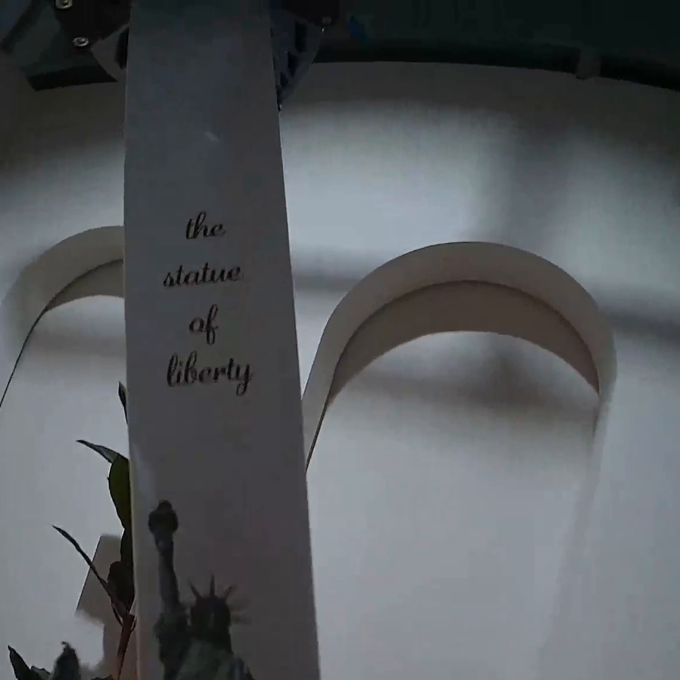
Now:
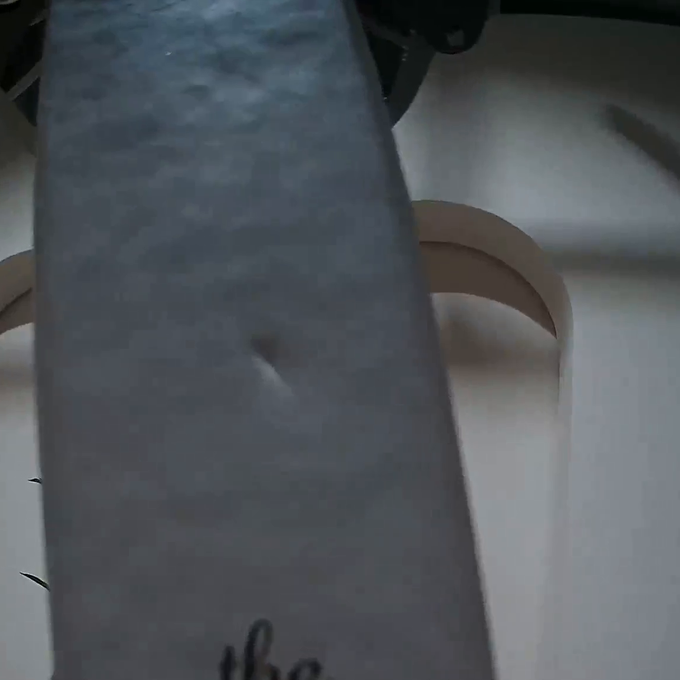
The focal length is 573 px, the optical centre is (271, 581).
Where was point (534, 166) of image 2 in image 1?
[605, 227]
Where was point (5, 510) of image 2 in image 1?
[44, 468]
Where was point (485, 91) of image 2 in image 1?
[571, 148]
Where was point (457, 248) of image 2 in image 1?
[519, 293]
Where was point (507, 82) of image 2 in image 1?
[593, 144]
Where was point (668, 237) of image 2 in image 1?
out of view
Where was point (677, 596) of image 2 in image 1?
[671, 657]
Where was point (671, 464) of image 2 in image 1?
out of view
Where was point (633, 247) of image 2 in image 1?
out of view
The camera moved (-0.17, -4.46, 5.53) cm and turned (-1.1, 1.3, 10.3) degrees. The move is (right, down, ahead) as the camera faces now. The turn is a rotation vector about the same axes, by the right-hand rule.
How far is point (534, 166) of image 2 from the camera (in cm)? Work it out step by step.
Same point in image 1: (605, 227)
Lens distortion: too large to triangulate
Depth by eye ≈ 139.2 cm
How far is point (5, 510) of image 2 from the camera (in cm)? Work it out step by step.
Same point in image 1: (44, 468)
Lens distortion: too large to triangulate
Depth by eye ≈ 198.6 cm
